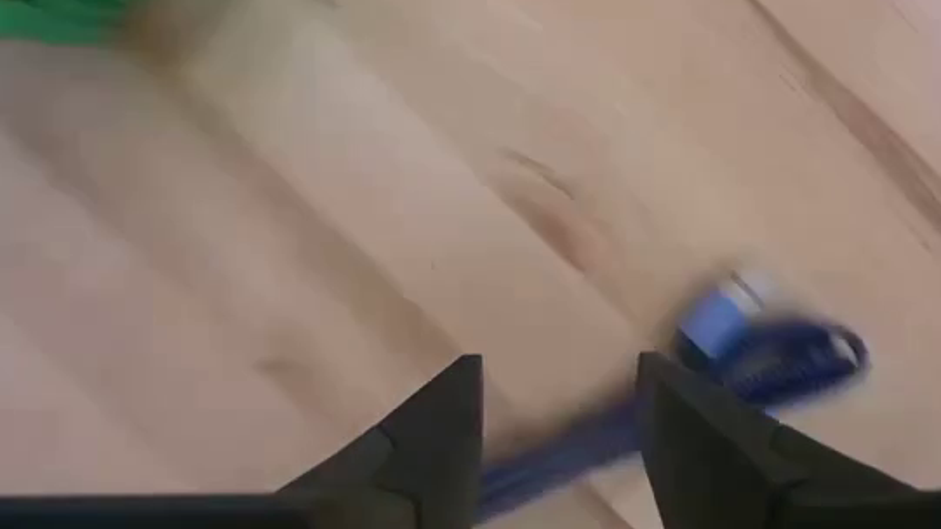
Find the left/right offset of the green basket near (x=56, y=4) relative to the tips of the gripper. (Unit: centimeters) 13.1 centimeters left.
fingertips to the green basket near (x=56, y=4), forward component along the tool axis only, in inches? 2.7 inches.
